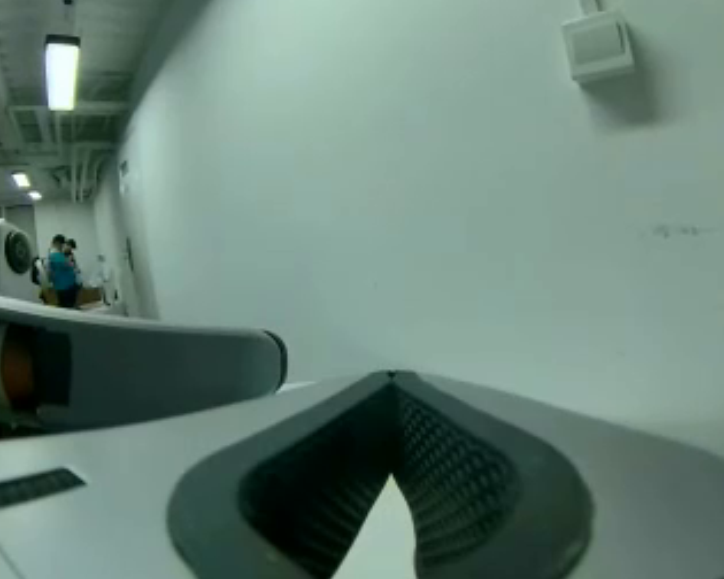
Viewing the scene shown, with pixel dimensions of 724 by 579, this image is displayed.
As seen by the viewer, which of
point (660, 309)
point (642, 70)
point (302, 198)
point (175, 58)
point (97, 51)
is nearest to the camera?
point (642, 70)

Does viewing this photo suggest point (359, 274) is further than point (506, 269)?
Yes

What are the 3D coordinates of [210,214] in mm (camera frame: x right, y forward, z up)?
(-668, 1454, 305)

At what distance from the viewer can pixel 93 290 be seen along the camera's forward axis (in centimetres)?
438.6

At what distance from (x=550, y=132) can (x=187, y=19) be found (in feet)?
6.15

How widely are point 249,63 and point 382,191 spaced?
74.9cm

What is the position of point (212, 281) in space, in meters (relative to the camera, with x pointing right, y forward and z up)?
(-0.693, 1.592, 0.021)

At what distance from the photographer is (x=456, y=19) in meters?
0.49

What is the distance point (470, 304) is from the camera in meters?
0.65

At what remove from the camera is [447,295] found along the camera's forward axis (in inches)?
26.79

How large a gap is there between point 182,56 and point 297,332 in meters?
1.54

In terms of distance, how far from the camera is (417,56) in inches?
22.38

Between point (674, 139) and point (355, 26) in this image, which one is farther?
point (355, 26)

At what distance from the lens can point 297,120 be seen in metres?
0.87

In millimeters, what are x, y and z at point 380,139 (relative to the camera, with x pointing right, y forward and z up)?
(36, 690, 318)

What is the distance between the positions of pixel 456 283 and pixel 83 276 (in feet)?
17.71

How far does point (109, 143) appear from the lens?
10.827 ft

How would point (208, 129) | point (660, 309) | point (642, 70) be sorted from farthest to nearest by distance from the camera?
point (208, 129)
point (660, 309)
point (642, 70)

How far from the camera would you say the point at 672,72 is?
11.74 inches

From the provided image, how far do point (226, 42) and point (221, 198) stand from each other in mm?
623

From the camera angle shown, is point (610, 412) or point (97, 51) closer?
point (610, 412)

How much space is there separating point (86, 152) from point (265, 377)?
16.053ft

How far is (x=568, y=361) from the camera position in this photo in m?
0.54
